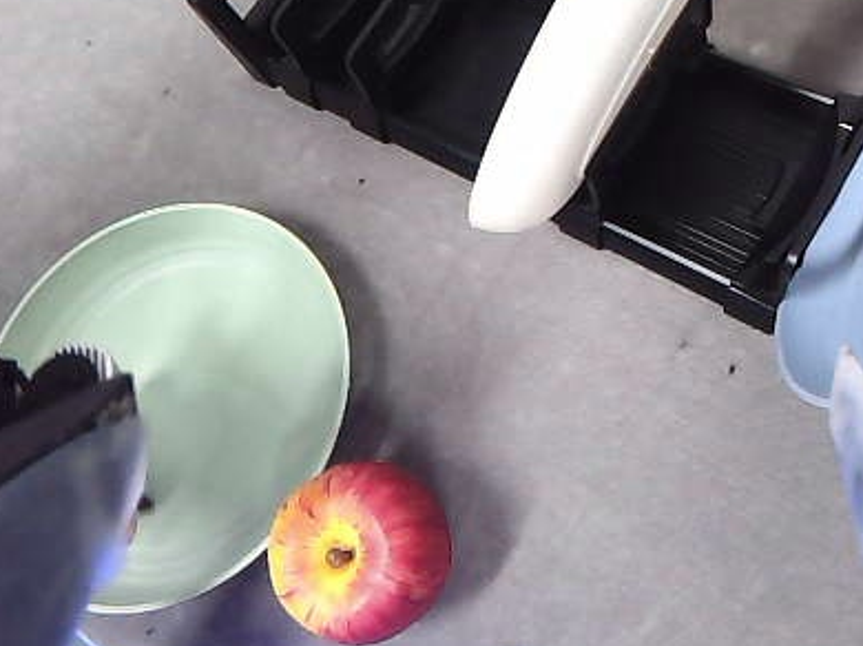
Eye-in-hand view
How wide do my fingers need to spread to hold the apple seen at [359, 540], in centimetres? 7.2 cm.
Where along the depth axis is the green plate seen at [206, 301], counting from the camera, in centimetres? 52.2 cm.
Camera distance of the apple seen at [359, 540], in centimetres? 39.3 cm.
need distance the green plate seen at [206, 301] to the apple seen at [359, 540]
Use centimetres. 18.1 cm.
